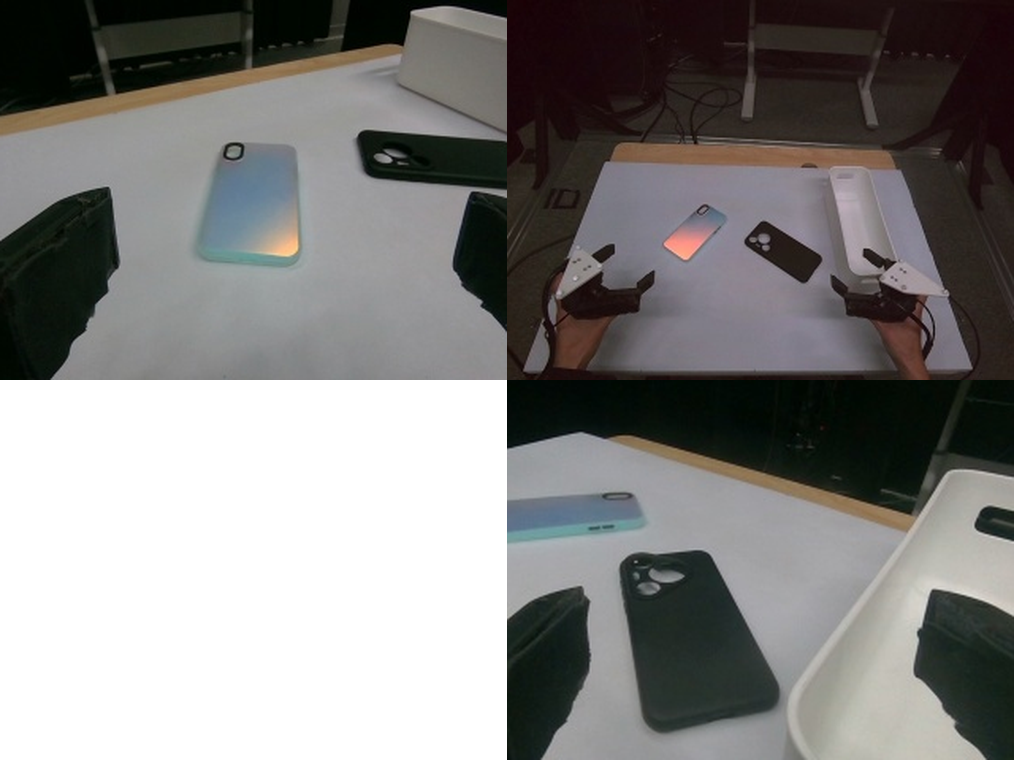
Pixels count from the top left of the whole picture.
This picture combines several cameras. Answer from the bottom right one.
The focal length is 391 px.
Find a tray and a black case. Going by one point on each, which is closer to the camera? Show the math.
Tray: at (907, 696), depth: about 22.7 cm
Black case: at (692, 634), depth: about 25.0 cm
Depths: 22.7 < 25.0
Closer to the camera: tray
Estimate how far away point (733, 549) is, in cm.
35.9
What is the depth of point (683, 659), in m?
0.233
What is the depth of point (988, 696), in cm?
7.2
